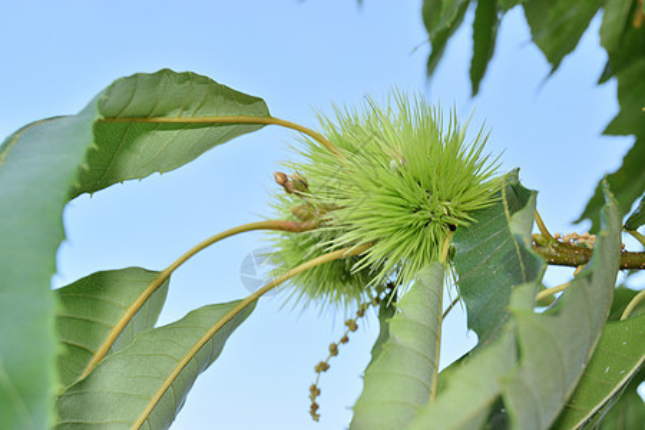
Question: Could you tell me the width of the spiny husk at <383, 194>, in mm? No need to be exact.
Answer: 54 mm

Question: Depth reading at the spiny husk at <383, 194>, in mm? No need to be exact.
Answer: 301 mm

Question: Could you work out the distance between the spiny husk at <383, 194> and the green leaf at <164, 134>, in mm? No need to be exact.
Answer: 65 mm

